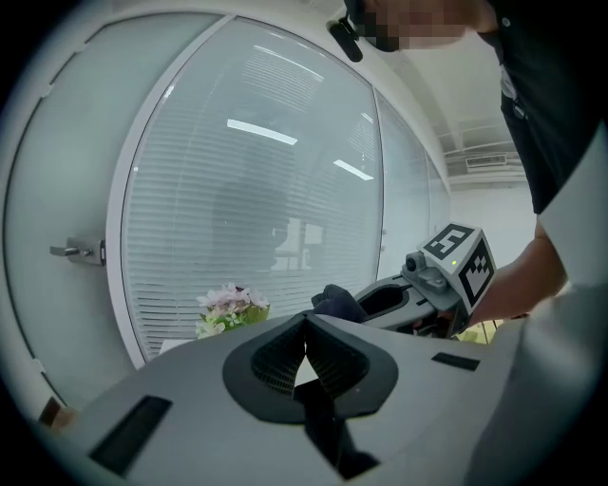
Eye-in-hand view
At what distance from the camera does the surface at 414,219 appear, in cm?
Close to 100.9cm.
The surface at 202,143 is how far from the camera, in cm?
About 32.2cm from the camera.
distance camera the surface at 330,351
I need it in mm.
Close to 71mm.
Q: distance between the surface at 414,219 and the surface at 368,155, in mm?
roughly 726mm
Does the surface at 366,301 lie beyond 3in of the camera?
Yes
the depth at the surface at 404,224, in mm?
The depth is 899mm.
